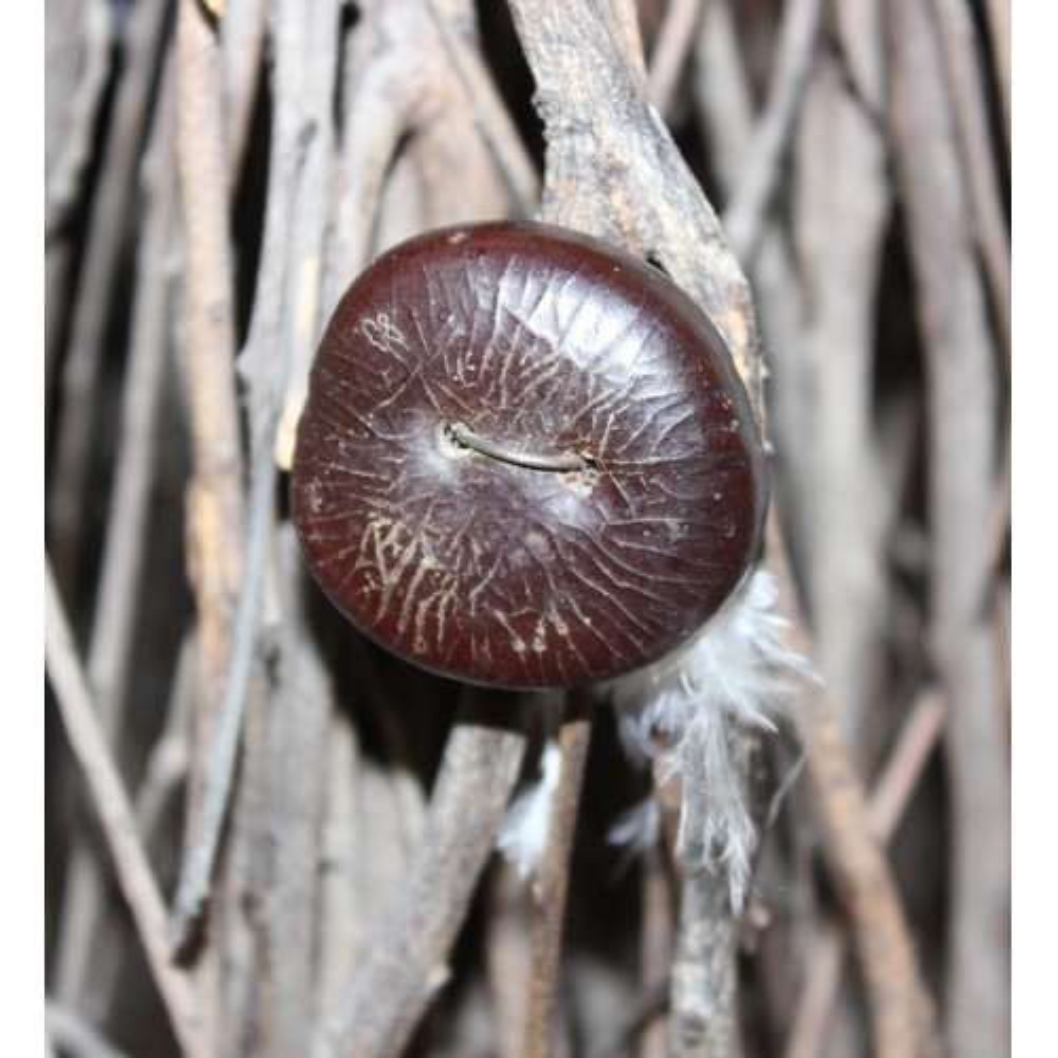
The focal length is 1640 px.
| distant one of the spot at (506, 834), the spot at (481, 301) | The spot at (506, 834) |
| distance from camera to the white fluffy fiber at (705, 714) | 15.7cm |
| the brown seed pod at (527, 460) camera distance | 14.2cm |
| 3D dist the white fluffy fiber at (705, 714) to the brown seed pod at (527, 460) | 3.3cm |
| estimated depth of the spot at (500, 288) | 14.1cm |
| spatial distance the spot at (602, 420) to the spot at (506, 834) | 5.2cm |
